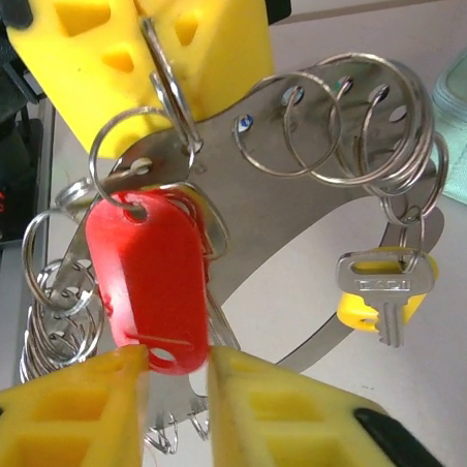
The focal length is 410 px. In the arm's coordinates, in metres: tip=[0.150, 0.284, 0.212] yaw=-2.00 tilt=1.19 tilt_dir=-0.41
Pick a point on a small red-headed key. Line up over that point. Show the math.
Small red-headed key: pixel (147, 259)
Spot straight below the gripper: (179, 364)
Gap right in the picture ≈ -0.004 m
Gap up in the picture ≈ 0.006 m
Picture right, in the arm's axes = (cos(yaw), sin(yaw)) = (cos(-2.00), sin(-2.00)) = (-0.416, -0.909)
Picture up, in the arm's axes = (-sin(yaw), cos(yaw)) = (0.909, -0.416)
Move = gap right * picture right + gap up * picture up = -0.004 * (-0.416, -0.909) + 0.006 * (0.909, -0.416) = (0.007, 0.001) m
Target = tip + move = (0.150, 0.284) + (0.007, 0.001) = (0.157, 0.285) m
Length of the move = sqrt(0.007^2 + 0.001^2) = 0.007 m
Lined up before the move (within 0.02 m)? 0.007 < 0.02, so yes
